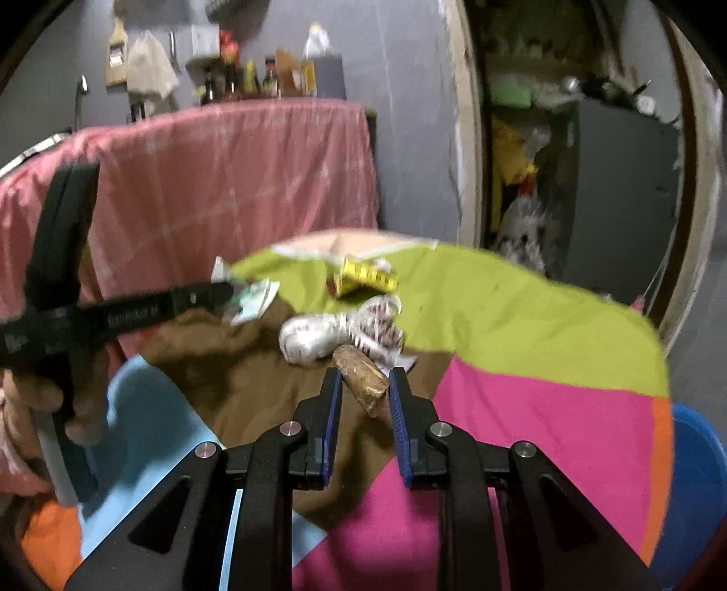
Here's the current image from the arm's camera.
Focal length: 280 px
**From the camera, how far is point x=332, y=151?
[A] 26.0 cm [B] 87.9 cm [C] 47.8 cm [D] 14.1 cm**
[C] 47.8 cm

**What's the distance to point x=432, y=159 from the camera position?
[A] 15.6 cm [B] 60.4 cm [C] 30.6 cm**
[B] 60.4 cm

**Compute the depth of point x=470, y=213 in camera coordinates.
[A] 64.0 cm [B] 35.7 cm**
[A] 64.0 cm

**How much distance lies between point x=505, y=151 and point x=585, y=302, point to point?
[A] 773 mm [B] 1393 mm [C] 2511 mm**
[B] 1393 mm

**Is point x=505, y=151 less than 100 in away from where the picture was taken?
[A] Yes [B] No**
[A] Yes

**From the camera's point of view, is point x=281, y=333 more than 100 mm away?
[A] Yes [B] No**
[A] Yes

